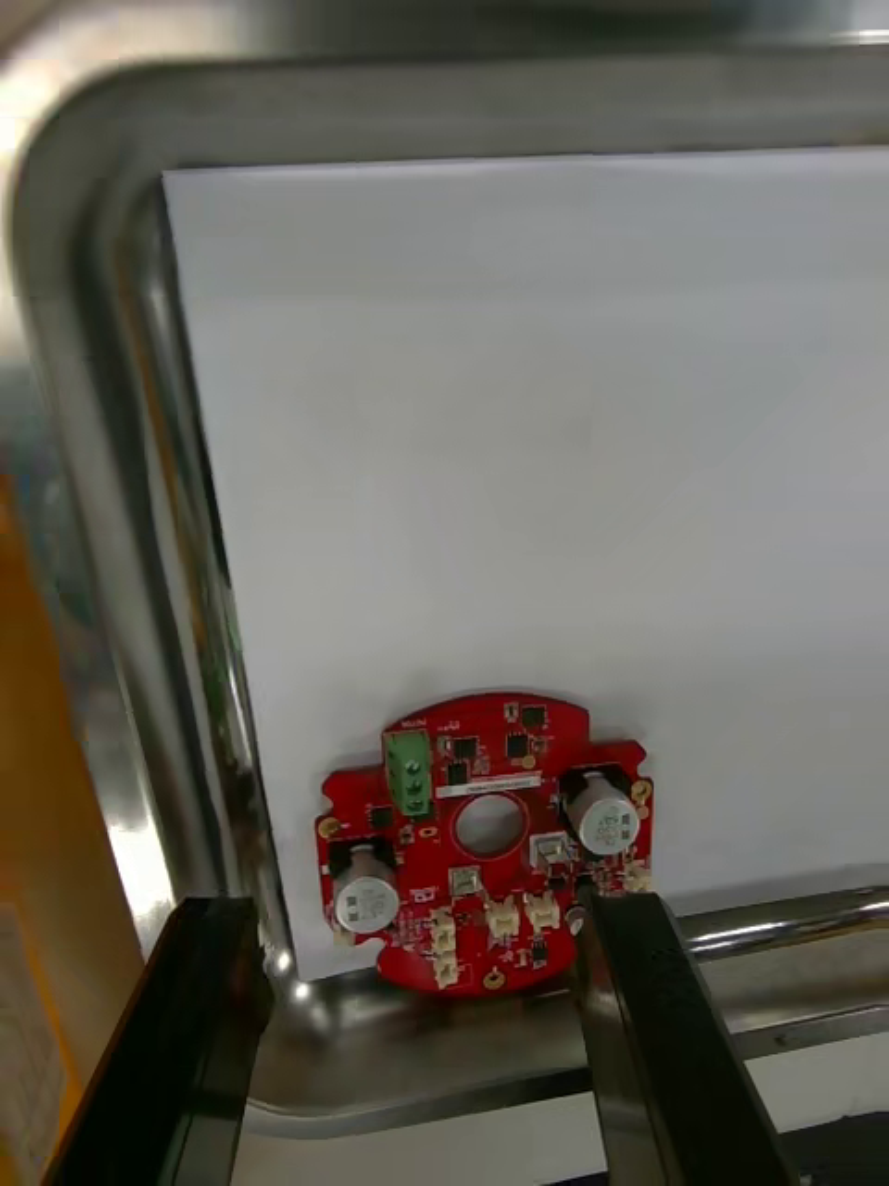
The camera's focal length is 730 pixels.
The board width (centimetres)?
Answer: ~9.2 centimetres.
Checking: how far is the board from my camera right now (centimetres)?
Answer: ~19.6 centimetres.
